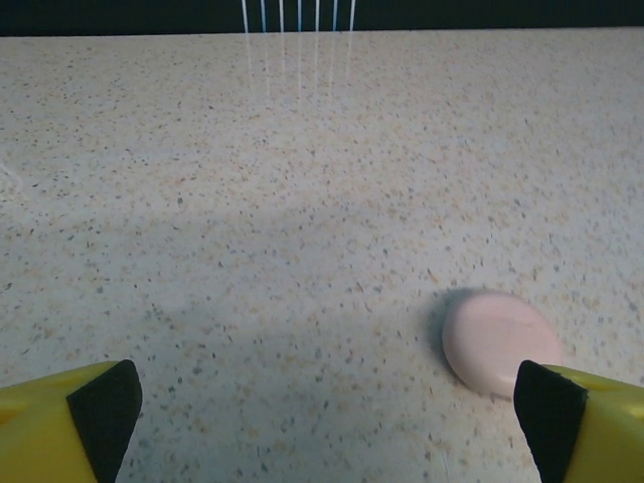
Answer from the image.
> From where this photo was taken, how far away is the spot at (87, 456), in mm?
75
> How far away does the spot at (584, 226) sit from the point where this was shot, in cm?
23.8
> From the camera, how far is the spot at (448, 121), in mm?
308
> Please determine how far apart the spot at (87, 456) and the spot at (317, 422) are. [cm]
10.0
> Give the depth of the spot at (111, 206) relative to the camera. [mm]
233
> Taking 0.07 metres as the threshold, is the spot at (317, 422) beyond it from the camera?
yes
